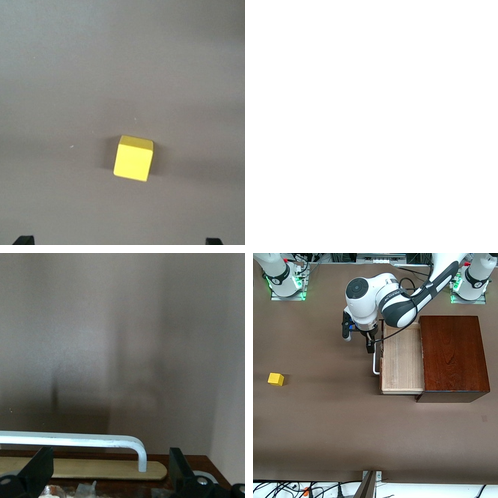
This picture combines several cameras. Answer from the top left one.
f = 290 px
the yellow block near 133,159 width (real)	5.3 cm.
